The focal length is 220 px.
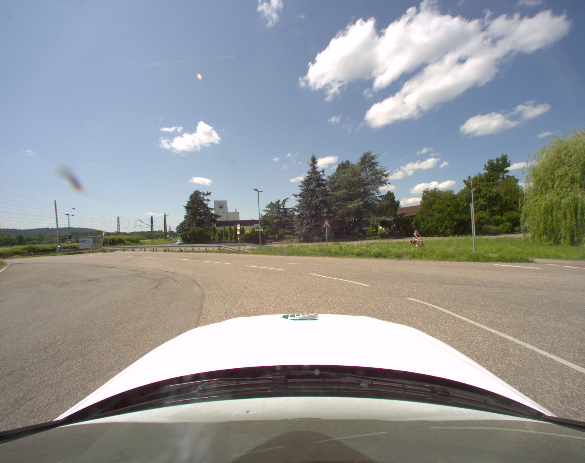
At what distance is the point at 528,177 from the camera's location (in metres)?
20.8

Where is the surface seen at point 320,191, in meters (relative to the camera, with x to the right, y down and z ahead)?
(4.46, -6.35, 35.39)

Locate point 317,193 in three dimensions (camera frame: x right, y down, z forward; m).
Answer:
(4.08, -6.15, 36.21)

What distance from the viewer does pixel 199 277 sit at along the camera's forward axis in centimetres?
864

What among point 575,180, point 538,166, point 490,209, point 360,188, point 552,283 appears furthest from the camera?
point 490,209

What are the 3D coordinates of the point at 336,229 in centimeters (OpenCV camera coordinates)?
(741, -34, 3714)

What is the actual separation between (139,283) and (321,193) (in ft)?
103

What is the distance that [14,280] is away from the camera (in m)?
10.2

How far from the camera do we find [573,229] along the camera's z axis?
665 inches

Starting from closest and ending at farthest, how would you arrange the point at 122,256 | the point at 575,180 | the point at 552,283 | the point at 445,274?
the point at 552,283 < the point at 445,274 < the point at 575,180 < the point at 122,256

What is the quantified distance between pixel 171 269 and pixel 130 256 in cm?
1501

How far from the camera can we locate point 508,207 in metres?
42.0

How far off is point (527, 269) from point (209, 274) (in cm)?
1291

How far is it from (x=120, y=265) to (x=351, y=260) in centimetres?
1435

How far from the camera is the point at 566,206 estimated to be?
1627cm

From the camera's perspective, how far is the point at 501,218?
39676 mm

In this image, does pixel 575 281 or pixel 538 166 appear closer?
pixel 575 281

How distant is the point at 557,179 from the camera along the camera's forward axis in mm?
17558

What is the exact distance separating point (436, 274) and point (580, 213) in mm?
19017

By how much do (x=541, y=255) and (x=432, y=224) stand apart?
28729mm

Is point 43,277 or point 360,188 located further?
point 360,188

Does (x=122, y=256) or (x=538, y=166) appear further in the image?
(x=122, y=256)

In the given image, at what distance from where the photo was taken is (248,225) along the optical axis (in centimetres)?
4491
